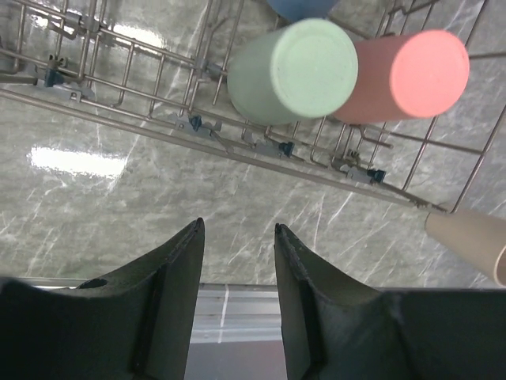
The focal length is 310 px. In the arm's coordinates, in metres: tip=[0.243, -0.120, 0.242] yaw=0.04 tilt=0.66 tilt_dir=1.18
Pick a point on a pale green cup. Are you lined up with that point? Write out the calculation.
Pale green cup: at (294, 74)
Going straight down, the gripper lands at: (187, 151)
Error right in the picture: about 0.052 m
Error up in the picture: about 0.075 m
Picture right, in the arm's axes = (cos(yaw), sin(yaw)) = (cos(0.04), sin(0.04)) = (0.999, 0.040)
Picture up, in the arm's axes = (-sin(yaw), cos(yaw)) = (-0.040, 0.999)
Move = error right * picture right + error up * picture up = 0.052 * (0.999, 0.040) + 0.075 * (-0.040, 0.999) = (0.049, 0.077) m
Target = tip + move = (0.243, -0.120) + (0.049, 0.077) = (0.292, -0.043) m
Distance to move = sqrt(0.049^2 + 0.077^2) = 0.091 m
Lined up (within 0.02 m)? 0.091 >= 0.02, so no
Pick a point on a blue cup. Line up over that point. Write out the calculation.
Blue cup: at (294, 11)
Going straight down, the gripper lands at: (187, 151)
Error right in the picture: about 0.100 m
Error up in the picture: about 0.140 m
Picture right, in the arm's axes = (cos(yaw), sin(yaw)) = (cos(0.04), sin(0.04)) = (0.999, 0.040)
Picture up, in the arm's axes = (-sin(yaw), cos(yaw)) = (-0.040, 0.999)
Move = error right * picture right + error up * picture up = 0.100 * (0.999, 0.040) + 0.140 * (-0.040, 0.999) = (0.094, 0.144) m
Target = tip + move = (0.243, -0.120) + (0.094, 0.144) = (0.337, 0.024) m
Distance to move = sqrt(0.094^2 + 0.144^2) = 0.172 m
Lined up already (within 0.02 m)? 0.172 >= 0.02, so no
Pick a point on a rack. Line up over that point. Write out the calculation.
Rack: at (329, 152)
Going straight down, the gripper lands at: (187, 151)
Error right in the picture: about 0.184 m
Error up in the picture: about -0.007 m
Picture right, in the arm's axes = (cos(yaw), sin(yaw)) = (cos(0.04), sin(0.04)) = (0.999, 0.040)
Picture up, in the arm's axes = (-sin(yaw), cos(yaw)) = (-0.040, 0.999)
Move = error right * picture right + error up * picture up = 0.184 * (0.999, 0.040) + (-0.007) * (-0.040, 0.999) = (0.184, 0.000) m
Target = tip + move = (0.243, -0.120) + (0.184, 0.000) = (0.427, -0.120) m
Distance to move = sqrt(0.184^2 + 0.000^2) = 0.184 m
Lined up already (within 0.02 m)? 0.184 >= 0.02, so no
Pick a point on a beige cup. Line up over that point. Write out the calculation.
Beige cup: at (475, 235)
Going straight down, the gripper lands at: (187, 151)
Error right in the picture: about 0.371 m
Error up in the picture: about -0.115 m
Picture right, in the arm's axes = (cos(yaw), sin(yaw)) = (cos(0.04), sin(0.04)) = (0.999, 0.040)
Picture up, in the arm's axes = (-sin(yaw), cos(yaw)) = (-0.040, 0.999)
Move = error right * picture right + error up * picture up = 0.371 * (0.999, 0.040) + (-0.115) * (-0.040, 0.999) = (0.375, -0.100) m
Target = tip + move = (0.243, -0.120) + (0.375, -0.100) = (0.618, -0.220) m
Distance to move = sqrt(0.375^2 + (-0.100)^2) = 0.388 m
Lined up already (within 0.02 m)? 0.388 >= 0.02, so no
